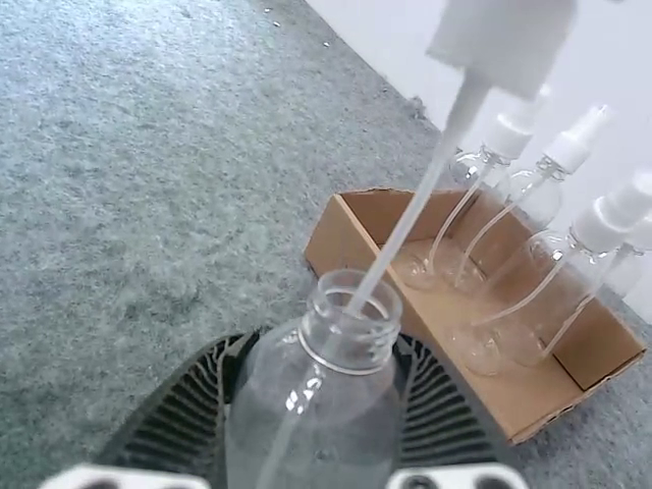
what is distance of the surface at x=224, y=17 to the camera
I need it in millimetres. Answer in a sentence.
From where the picture was taken, the surface at x=224, y=17 is about 539 millimetres away.

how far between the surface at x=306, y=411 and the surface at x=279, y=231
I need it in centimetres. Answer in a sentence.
As the crow flies, the surface at x=306, y=411 to the surface at x=279, y=231 is 21.8 centimetres.

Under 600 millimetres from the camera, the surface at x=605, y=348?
yes

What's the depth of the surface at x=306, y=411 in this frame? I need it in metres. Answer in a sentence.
The surface at x=306, y=411 is at a depth of 0.096 metres.

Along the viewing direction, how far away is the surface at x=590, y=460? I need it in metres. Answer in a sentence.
Seen from the camera, the surface at x=590, y=460 lies at a depth of 0.274 metres.

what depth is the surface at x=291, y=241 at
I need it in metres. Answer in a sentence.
Looking through the camera, the surface at x=291, y=241 is about 0.306 metres away.

